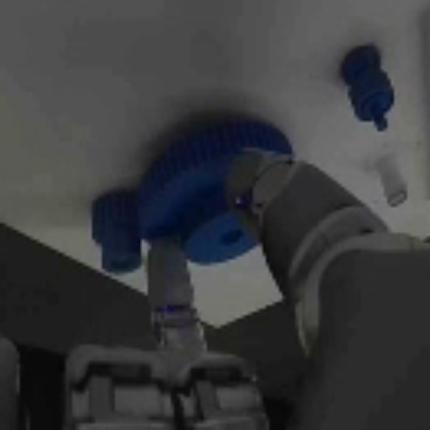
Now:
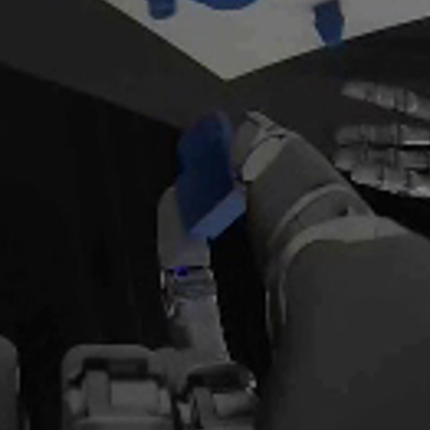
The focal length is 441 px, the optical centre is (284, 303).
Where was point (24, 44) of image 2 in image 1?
out of view
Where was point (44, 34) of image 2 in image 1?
out of view
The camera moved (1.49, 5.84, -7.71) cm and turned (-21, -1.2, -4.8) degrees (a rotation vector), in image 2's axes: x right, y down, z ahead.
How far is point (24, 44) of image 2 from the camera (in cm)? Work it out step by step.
In image 1: out of view, so can't triangulate
Estimated depth ~ 25.2 cm
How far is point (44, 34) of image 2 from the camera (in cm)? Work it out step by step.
In image 1: out of view, so can't triangulate
Estimated depth ~ 24.9 cm
